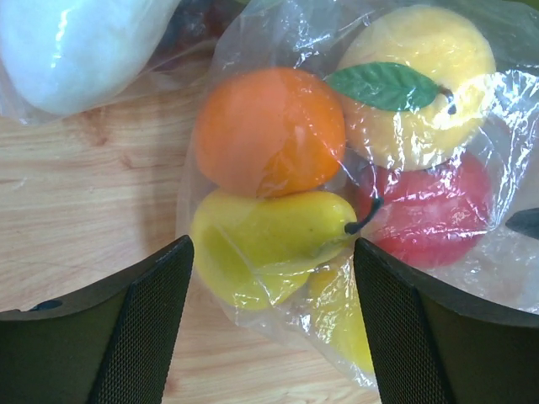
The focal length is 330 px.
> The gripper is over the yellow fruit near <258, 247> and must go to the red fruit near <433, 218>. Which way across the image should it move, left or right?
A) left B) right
B
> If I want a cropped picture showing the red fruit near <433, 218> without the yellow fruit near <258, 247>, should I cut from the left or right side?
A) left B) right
A
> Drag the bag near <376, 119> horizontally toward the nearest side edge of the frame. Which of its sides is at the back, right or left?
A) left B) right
A
